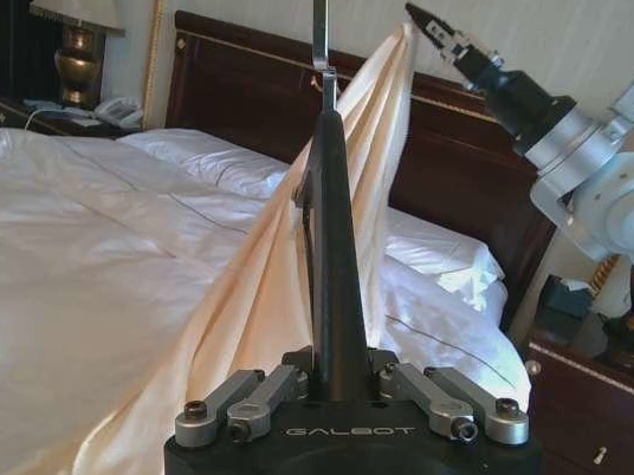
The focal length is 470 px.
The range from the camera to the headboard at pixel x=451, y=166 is 1.85 metres.
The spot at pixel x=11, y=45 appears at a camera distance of 3.18 metres.
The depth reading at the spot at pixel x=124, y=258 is 1.07 metres.
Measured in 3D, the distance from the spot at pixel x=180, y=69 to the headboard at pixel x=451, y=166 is 1.41 metres.
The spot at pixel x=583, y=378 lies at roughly 1.30 metres from the camera.
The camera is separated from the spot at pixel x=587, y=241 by 0.46 metres.
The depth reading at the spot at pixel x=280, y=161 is 2.19 metres.
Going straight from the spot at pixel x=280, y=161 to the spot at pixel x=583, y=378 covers 1.49 metres.
